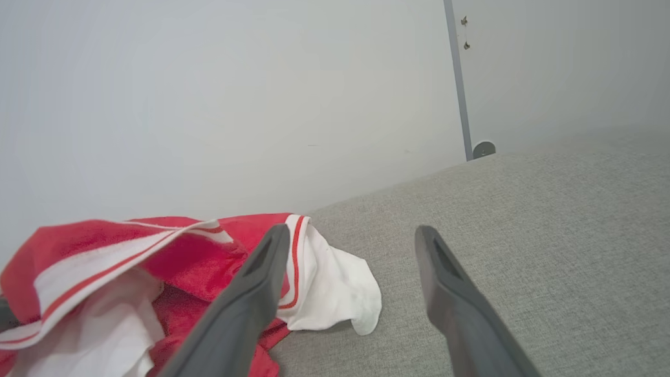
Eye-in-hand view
Depth to the spot at (273, 158), please. Give it in millimetres.
~536 mm.
Is the spot at (626, 349) nearer the camera than the pale wall at (194, 75), or is it the reverse?
The spot at (626, 349).
Work out whether the garment at (97, 269) or the spot at (238, 152) is the more distant one.
The spot at (238, 152).
For my depth test, please say which of the spot at (337, 141) and the spot at (207, 275) is the farther object.
The spot at (337, 141).
does the camera sit more than 900 mm from the spot at (8, 94)
Return a boolean.
False
